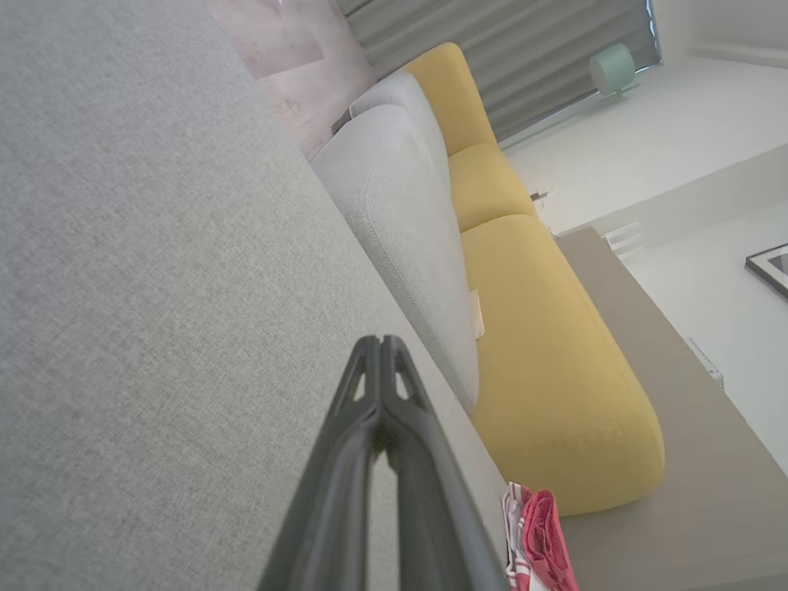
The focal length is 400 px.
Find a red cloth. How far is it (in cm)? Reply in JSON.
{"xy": [540, 536], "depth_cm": 50.9}
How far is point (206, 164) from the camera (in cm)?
23.6
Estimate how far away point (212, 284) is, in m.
0.205
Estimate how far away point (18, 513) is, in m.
0.112
